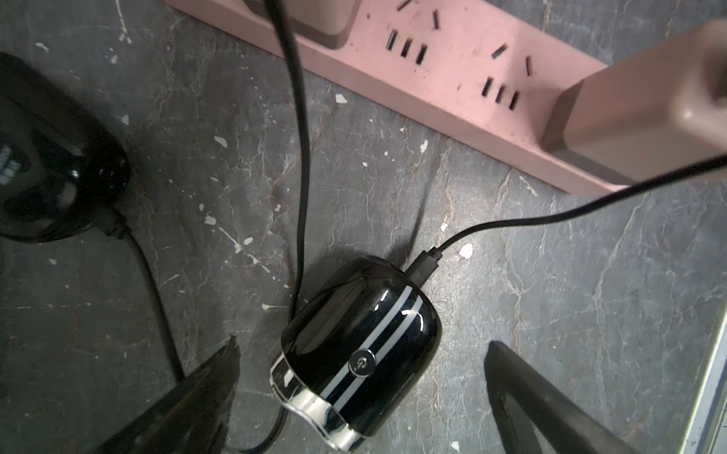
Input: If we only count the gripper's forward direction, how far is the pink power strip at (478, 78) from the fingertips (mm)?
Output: approx. 51 millimeters
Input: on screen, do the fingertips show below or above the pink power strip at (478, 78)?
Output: below
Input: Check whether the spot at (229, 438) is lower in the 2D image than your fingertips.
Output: yes
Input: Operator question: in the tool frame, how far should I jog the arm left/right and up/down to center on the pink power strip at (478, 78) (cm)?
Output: right 4.6 centimeters, up 8.9 centimeters
